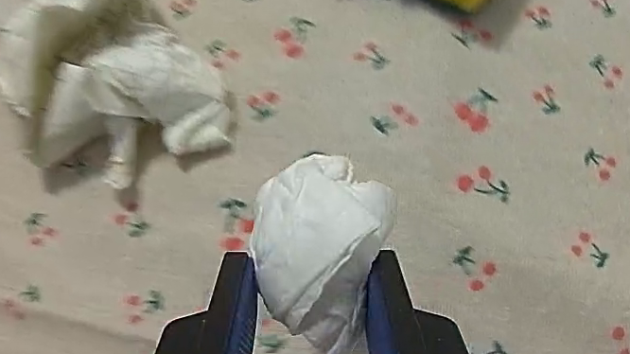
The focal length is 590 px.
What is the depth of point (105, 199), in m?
0.198
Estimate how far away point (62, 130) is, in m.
0.192
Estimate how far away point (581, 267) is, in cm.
16.4
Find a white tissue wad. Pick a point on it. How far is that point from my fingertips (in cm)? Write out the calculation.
Where the fingertips would meet: pixel (317, 283), depth ~ 12.9 cm
White tissue wad: pixel (320, 235), depth ~ 11.6 cm
Forward = object depth - fingertip depth = 11.6 - 12.9 = -1.3 cm
Right of the fingertips ~ 0.0 cm
Down from the fingertips ~ -1.4 cm
Straight-line distance = sqrt(forward**2 + right**2 + down**2) = sqrt((-1.3)**2 + 0.0**2 + (-1.4)**2) = 1.9 cm
